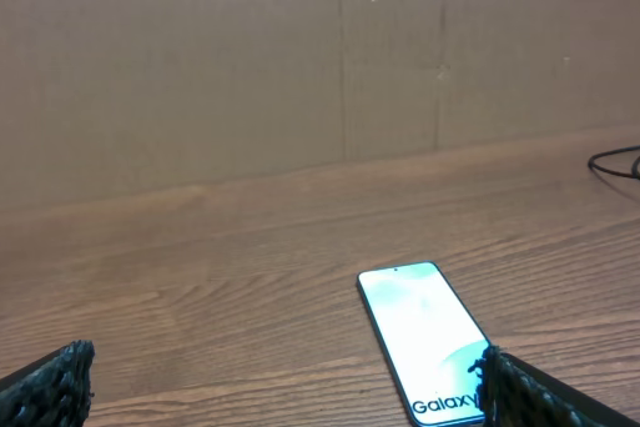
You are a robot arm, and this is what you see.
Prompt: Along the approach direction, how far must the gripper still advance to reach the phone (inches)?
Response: 6.5 in

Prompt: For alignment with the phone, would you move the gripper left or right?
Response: right

